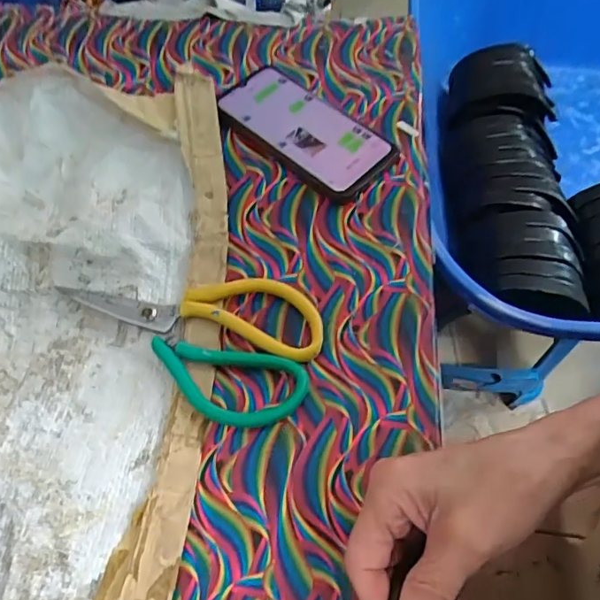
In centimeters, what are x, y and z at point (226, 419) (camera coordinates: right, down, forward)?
(-4.7, 7.7, 32.9)

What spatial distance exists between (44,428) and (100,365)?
0.168ft

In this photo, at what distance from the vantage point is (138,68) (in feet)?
1.674

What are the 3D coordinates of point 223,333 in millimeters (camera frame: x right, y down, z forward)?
(-54, 24, 366)

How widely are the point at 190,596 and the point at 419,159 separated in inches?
14.44

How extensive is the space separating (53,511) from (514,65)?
75.9 centimetres

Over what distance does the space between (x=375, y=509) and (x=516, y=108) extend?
596 millimetres

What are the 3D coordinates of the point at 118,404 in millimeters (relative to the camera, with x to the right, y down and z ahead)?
(-121, 70, 346)

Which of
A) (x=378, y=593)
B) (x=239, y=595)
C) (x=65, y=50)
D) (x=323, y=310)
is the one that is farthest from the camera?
(x=65, y=50)

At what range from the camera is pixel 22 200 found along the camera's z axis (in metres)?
0.420

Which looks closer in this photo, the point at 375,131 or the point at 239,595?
the point at 239,595

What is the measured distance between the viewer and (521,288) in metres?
0.534

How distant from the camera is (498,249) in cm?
55.9

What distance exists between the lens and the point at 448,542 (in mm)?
233

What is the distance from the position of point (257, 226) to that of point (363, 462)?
0.651ft

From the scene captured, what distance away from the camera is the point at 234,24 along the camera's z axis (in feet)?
1.774

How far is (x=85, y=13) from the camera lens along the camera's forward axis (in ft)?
1.807

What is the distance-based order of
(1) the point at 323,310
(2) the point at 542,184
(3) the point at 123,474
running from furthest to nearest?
1. (2) the point at 542,184
2. (1) the point at 323,310
3. (3) the point at 123,474

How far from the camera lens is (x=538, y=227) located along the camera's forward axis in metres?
0.566

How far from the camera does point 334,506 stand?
312mm

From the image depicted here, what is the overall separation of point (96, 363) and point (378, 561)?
0.225 metres

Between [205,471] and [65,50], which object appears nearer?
[205,471]
